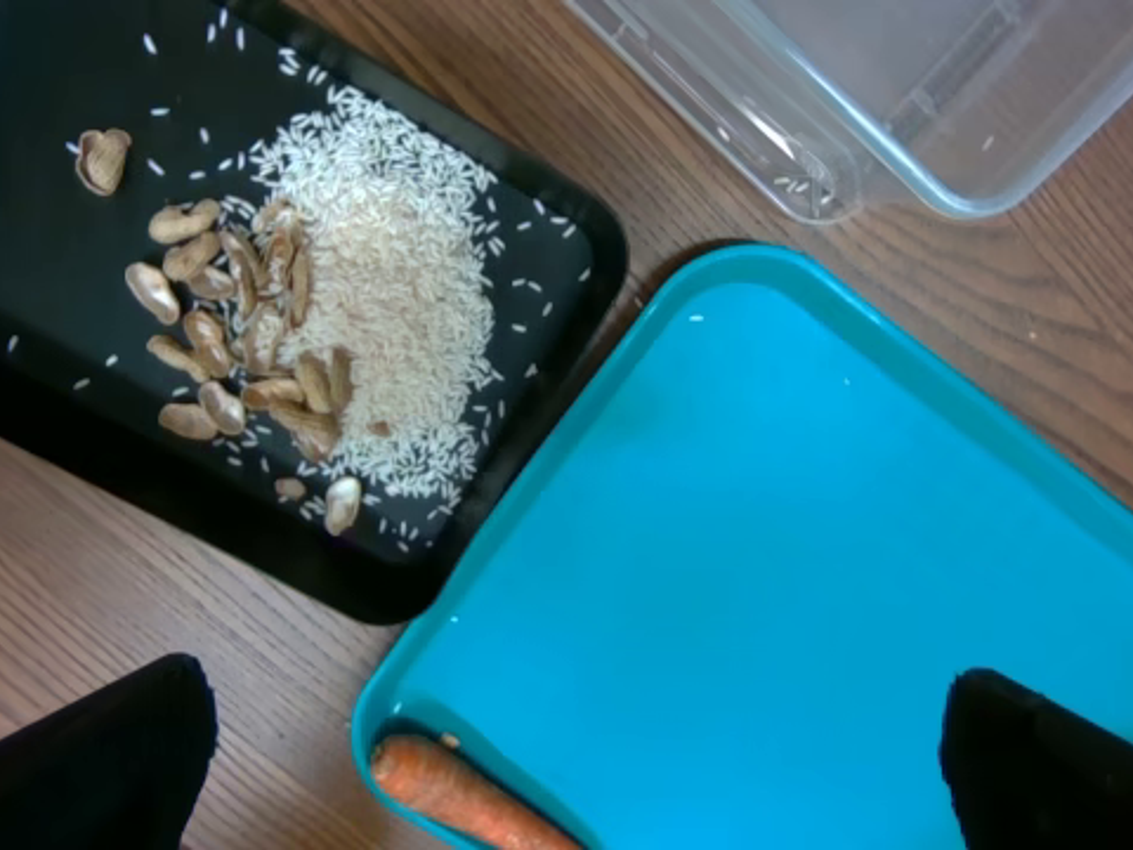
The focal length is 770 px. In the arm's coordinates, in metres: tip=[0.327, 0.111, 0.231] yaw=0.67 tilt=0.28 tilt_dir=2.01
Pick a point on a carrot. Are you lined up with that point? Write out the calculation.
Carrot: at (428, 780)
Where the gripper would land: (542, 406)
Gap right in the image ≈ -0.050 m
Gap up in the image ≈ -0.161 m
Image right, in the arm's axes = (cos(yaw), sin(yaw)) = (cos(0.67), sin(0.67)) = (0.784, 0.621)
Image up, in the arm's axes = (-sin(yaw), cos(yaw)) = (-0.621, 0.784)
Move = gap right × image right + gap up × image up = -0.050 × (0.784, 0.621) + (-0.161) × (-0.621, 0.784) = (0.061, -0.157) m
Goal = tip + move = (0.327, 0.111) + (0.061, -0.157) = (0.388, -0.046) m
Distance to move = √(0.061² + (-0.157)²) = 0.168 m
Lined up (within 0.02 m)? 0.168 ≥ 0.02, so no
